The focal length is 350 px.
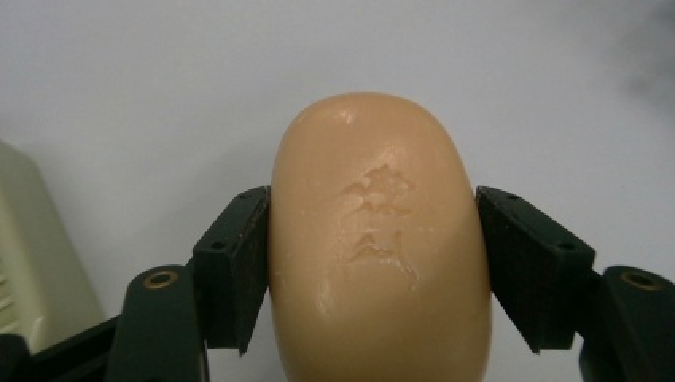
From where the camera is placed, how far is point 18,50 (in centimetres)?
19.4

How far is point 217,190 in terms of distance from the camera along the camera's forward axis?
0.164 metres

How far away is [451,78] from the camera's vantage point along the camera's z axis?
206 mm

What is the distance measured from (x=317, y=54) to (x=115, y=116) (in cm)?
11.6

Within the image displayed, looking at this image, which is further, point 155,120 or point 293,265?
point 155,120

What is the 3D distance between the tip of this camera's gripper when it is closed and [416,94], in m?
0.111

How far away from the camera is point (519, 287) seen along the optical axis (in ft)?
0.249

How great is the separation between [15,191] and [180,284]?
117 mm

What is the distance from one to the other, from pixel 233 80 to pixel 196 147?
4.7cm

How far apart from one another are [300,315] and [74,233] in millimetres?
133

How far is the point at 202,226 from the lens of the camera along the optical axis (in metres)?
0.156

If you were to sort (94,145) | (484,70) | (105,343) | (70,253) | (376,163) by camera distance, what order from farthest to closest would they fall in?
(484,70) > (94,145) > (70,253) > (376,163) > (105,343)

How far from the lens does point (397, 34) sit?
220mm

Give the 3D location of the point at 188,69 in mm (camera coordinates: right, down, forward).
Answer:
(-85, -70, 196)

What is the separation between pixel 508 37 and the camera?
22.6 centimetres

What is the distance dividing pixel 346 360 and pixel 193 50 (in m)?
0.198

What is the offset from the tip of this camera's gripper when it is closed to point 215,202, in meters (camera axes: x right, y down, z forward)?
(-0.067, -0.002, 0.048)

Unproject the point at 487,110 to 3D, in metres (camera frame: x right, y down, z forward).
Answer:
(0.086, -0.046, 0.196)

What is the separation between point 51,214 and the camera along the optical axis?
0.148 m

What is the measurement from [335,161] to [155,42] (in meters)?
0.180

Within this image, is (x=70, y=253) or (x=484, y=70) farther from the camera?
(x=484, y=70)

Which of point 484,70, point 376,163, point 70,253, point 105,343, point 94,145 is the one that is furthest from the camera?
point 484,70

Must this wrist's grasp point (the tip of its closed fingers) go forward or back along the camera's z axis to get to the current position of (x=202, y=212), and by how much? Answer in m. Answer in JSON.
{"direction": "forward", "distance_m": 0.046}

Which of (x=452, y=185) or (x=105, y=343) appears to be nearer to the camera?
(x=105, y=343)

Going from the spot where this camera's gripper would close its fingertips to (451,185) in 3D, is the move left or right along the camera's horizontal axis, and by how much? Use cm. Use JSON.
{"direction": "right", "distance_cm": 1.9}

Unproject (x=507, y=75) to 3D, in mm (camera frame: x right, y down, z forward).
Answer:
(103, -71, 210)

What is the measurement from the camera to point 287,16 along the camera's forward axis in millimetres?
220
